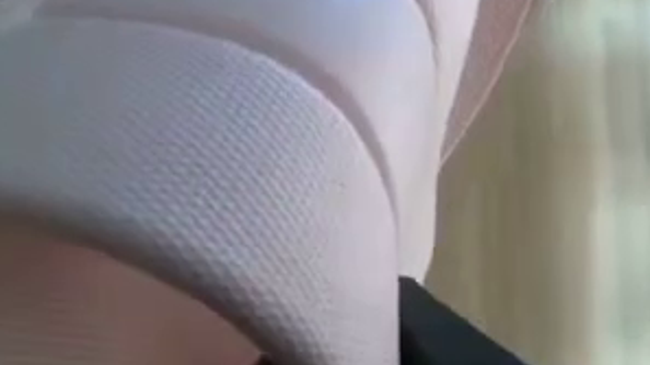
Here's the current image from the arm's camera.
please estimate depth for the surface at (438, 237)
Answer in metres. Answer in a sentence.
The distance from the camera to the surface at (438, 237) is 0.249 metres.

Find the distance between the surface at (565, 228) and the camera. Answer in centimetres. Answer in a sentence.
The depth of the surface at (565, 228) is 32.0 centimetres.

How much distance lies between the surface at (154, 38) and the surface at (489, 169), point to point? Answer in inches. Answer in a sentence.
Between the surface at (154, 38) and the surface at (489, 169), the distance is 8.2 inches.

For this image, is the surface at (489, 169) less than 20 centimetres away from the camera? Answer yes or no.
No

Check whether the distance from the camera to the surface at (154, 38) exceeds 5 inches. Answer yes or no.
No

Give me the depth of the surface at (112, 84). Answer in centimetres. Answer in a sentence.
The range from the camera to the surface at (112, 84) is 7.7 centimetres.

